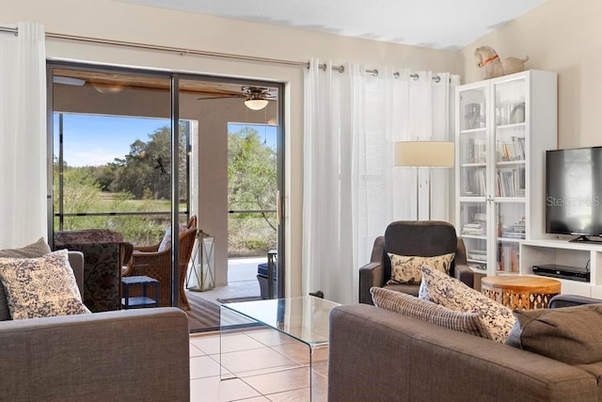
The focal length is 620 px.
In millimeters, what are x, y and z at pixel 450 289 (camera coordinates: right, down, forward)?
(547, 325, 2279)

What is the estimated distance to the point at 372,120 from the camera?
559 centimetres

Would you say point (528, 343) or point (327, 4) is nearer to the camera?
point (528, 343)

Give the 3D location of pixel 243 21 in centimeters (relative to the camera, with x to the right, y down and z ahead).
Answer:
(-47, -146, 504)

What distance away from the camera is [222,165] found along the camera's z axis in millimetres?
5152

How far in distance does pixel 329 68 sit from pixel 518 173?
1.87 meters

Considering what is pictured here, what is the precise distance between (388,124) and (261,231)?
1.51 metres

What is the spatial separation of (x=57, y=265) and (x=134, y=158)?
1871mm

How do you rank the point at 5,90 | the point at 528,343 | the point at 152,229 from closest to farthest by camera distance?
the point at 528,343 → the point at 5,90 → the point at 152,229

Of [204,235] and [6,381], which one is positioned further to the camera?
[204,235]

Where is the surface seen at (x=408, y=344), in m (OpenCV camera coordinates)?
(0.35, 0.47, 2.02)

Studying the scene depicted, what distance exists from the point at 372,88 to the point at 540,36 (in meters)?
1.51

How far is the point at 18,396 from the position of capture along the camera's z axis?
86.0 inches

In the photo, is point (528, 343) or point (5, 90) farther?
point (5, 90)

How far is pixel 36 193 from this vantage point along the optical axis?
426 centimetres

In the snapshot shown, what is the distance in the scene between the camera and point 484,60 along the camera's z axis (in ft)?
18.2

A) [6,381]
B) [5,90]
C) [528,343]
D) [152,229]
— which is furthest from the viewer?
[152,229]

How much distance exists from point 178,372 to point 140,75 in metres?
2.96

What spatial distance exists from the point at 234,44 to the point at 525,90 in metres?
2.45

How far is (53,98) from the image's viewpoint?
4523 millimetres

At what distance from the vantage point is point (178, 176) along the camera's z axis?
495 centimetres

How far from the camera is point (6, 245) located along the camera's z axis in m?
4.17

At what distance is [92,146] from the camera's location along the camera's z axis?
15.4ft
